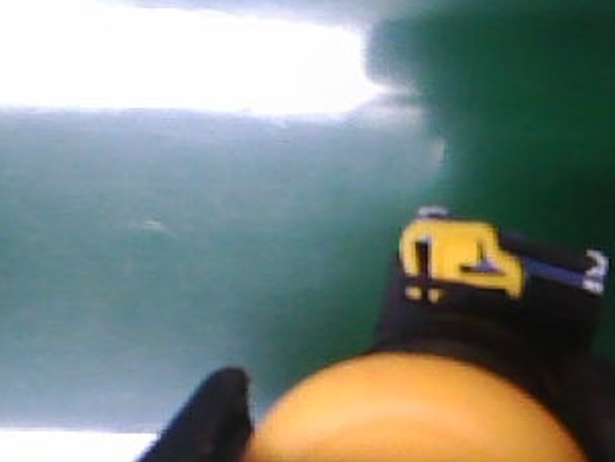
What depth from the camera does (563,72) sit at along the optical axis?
0.707 ft

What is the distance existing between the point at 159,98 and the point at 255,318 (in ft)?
0.179

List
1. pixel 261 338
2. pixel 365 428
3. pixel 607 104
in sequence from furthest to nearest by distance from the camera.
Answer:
pixel 261 338
pixel 607 104
pixel 365 428

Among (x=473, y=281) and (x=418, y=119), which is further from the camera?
(x=418, y=119)

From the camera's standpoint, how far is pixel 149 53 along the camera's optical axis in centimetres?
22.7

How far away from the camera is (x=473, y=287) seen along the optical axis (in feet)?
0.386

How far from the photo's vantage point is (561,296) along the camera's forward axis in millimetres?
117

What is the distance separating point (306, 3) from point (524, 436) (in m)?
0.149

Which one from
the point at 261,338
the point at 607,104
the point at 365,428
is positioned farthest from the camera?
the point at 261,338

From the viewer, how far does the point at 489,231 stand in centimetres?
11.9

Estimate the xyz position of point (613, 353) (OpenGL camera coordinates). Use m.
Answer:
(0.069, -0.028, -0.224)

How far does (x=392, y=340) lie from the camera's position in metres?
0.111

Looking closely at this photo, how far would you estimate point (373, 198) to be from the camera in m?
0.226

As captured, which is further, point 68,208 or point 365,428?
point 68,208

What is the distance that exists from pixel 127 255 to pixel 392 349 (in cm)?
14.1

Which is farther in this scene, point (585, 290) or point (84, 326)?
point (84, 326)

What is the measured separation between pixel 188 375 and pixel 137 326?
16 mm

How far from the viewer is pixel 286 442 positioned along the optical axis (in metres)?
0.093

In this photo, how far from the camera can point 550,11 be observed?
0.214 metres

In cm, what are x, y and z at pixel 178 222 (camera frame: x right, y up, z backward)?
(-2.9, 0.2, -23.3)

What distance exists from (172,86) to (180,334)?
0.057 m

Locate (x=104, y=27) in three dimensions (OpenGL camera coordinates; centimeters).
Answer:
(-4.5, 4.6, -22.8)
